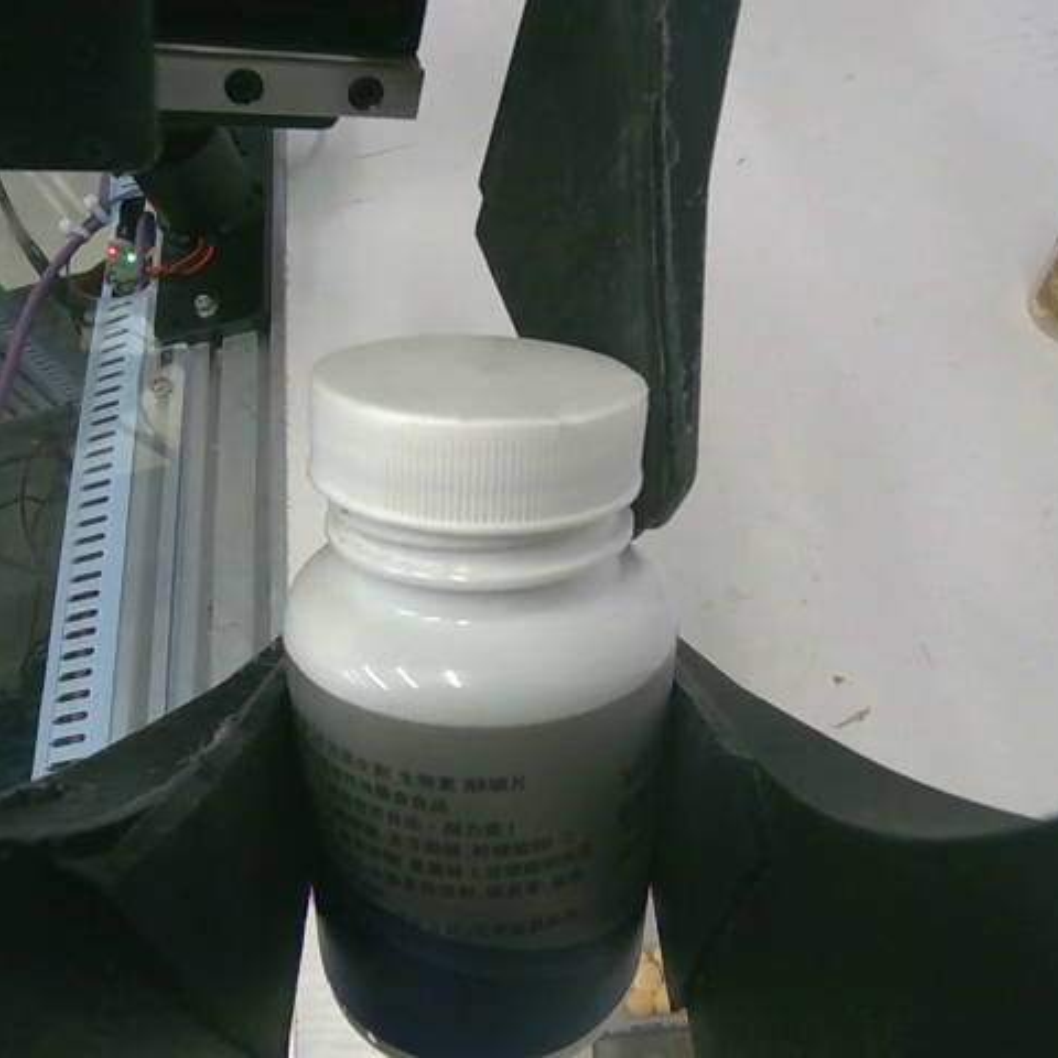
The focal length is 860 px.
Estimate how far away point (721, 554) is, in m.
0.377
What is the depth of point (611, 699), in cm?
9.6
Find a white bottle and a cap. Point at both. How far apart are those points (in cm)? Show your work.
White bottle: at (481, 622), depth ≈ 9.3 cm
Cap: at (437, 435), depth ≈ 8.5 cm
Gap in the image plane ≈ 2.0 cm
Depth gap = 9.3 - 8.5 = 0.8 cm
Total distance = √(gap in the image plane² + depth gap²) = √(2.0² + 0.8²) = 2.2 cm
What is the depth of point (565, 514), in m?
0.089
